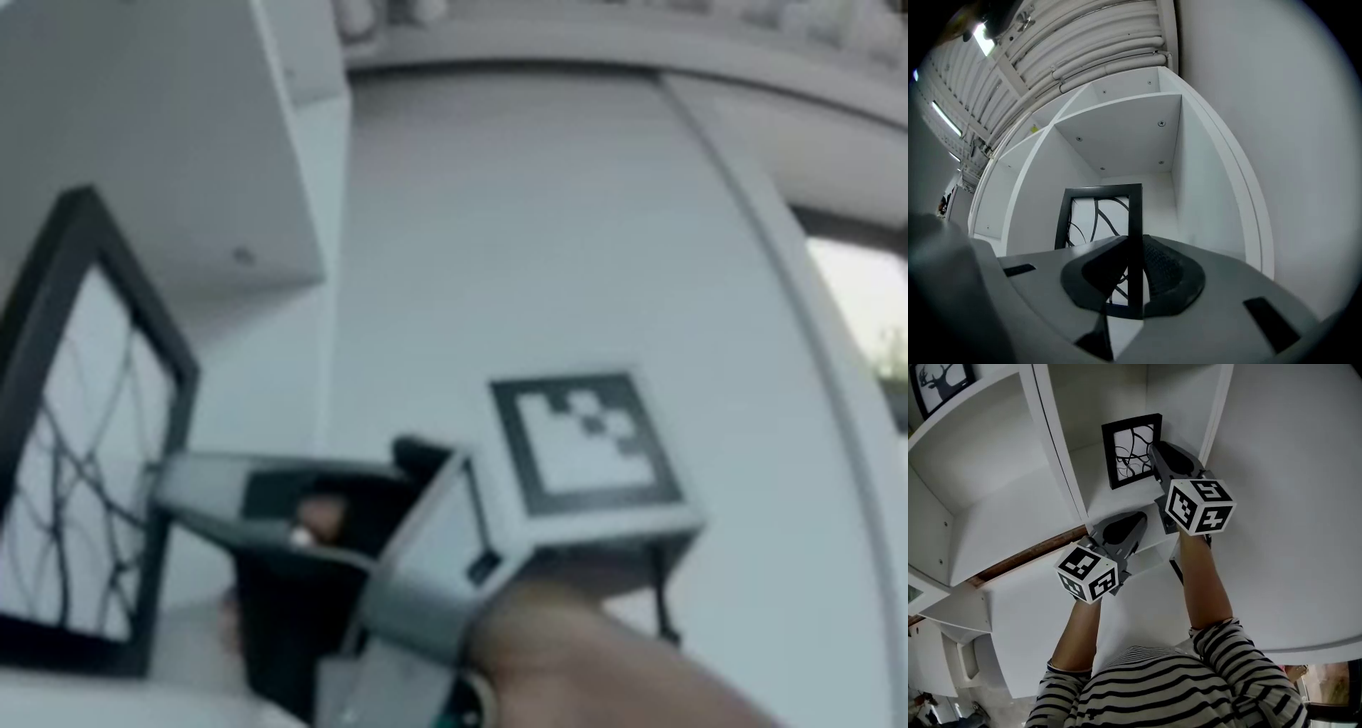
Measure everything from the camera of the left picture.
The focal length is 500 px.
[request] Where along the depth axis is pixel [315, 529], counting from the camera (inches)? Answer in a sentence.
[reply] Pixel [315, 529] is at a depth of 6.0 in.
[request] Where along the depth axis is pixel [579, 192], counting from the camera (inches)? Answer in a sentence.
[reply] Pixel [579, 192] is at a depth of 43.3 in.
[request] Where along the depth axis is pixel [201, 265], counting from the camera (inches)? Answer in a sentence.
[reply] Pixel [201, 265] is at a depth of 13.5 in.
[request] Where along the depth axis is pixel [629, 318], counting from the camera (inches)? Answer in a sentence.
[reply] Pixel [629, 318] is at a depth of 35.3 in.
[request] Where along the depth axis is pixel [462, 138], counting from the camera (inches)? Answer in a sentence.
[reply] Pixel [462, 138] is at a depth of 48.5 in.
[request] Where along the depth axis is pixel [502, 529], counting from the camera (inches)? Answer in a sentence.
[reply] Pixel [502, 529] is at a depth of 5.2 in.
